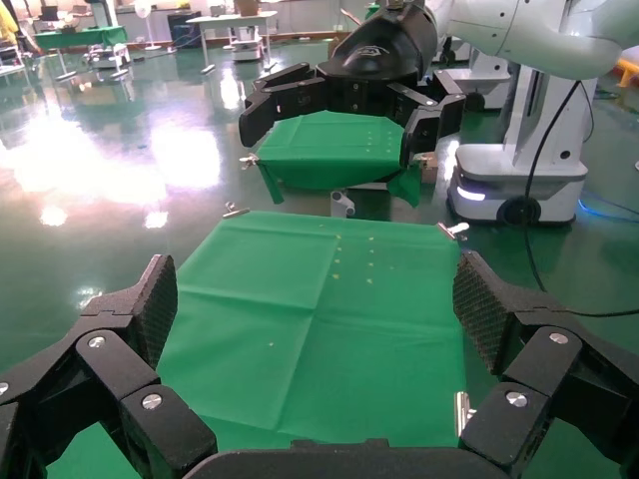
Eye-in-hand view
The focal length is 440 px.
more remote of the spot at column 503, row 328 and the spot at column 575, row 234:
the spot at column 575, row 234
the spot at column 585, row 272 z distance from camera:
67.6 inches
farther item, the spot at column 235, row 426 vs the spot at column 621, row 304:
the spot at column 621, row 304
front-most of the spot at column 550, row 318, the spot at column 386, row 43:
the spot at column 550, row 318
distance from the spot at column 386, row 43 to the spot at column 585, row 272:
67.2 inches
